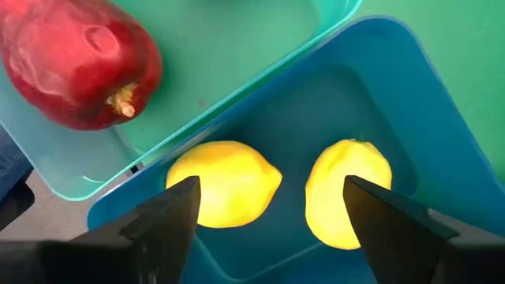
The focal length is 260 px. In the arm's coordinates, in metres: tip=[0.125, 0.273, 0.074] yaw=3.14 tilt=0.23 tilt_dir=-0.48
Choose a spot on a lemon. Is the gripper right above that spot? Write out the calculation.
Lemon: pixel (239, 177)
Where the gripper would land: (291, 141)
Offset right in the image ≈ -0.024 m
Offset up in the image ≈ -0.010 m
Image right, in the arm's axes = (cos(yaw), sin(yaw)) = (cos(3.14), sin(3.14)) = (-1.000, 0.002)
Image up, in the arm's axes = (-sin(yaw), cos(yaw)) = (-0.002, -1.000)
Move = offset right · image right + offset up · image up = -0.024 · (-1.000, 0.002) + (-0.010) · (-0.002, -1.000) = (0.024, 0.010) m
New position = tip + move = (0.125, 0.273) + (0.024, 0.010) = (0.149, 0.283) m
Distance to move = √(0.024² + 0.010²) = 0.026 m
Lined up (within 0.02 m)? 0.026 ≥ 0.02, so no
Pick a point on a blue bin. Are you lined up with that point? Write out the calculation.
Blue bin: pixel (361, 91)
Where the gripper would land: (291, 141)
Offset right in the image ≈ 0.045 m
Offset up in the image ≈ 0.035 m
Image right, in the arm's axes = (cos(yaw), sin(yaw)) = (cos(3.14), sin(3.14)) = (-1.000, 0.002)
Image up, in the arm's axes = (-sin(yaw), cos(yaw)) = (-0.002, -1.000)
Move = offset right · image right + offset up · image up = 0.045 · (-1.000, 0.002) + 0.035 · (-0.002, -1.000) = (-0.045, -0.035) m
New position = tip + move = (0.125, 0.273) + (-0.045, -0.035) = (0.080, 0.238) m
Distance to move = √((-0.045)² + (-0.035)²) = 0.057 m
Lined up (within 0.02 m)? 0.057 ≥ 0.02, so no
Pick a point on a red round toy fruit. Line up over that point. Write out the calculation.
Red round toy fruit: pixel (81, 57)
Where the gripper would land: (291, 141)
Offset right in the image ≈ -0.096 m
Offset up in the image ≈ 0.054 m
Image right, in the arm's axes = (cos(yaw), sin(yaw)) = (cos(3.14), sin(3.14)) = (-1.000, 0.002)
Image up, in the arm's axes = (-sin(yaw), cos(yaw)) = (-0.002, -1.000)
Move = offset right · image right + offset up · image up = -0.096 · (-1.000, 0.002) + 0.054 · (-0.002, -1.000) = (0.096, -0.054) m
New position = tip + move = (0.125, 0.273) + (0.096, -0.054) = (0.221, 0.219) m
Distance to move = √(0.096² + (-0.054)²) = 0.110 m
Already lined up (within 0.02 m)? 0.110 ≥ 0.02, so no
